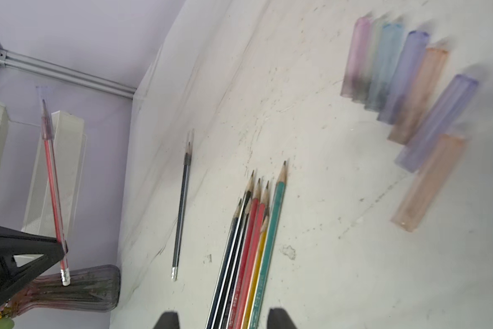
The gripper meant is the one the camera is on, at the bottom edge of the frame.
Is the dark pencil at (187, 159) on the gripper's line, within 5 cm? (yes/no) no
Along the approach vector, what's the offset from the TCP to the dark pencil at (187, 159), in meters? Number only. 0.308
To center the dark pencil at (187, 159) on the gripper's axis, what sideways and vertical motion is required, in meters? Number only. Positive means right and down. (-0.050, 0.088)
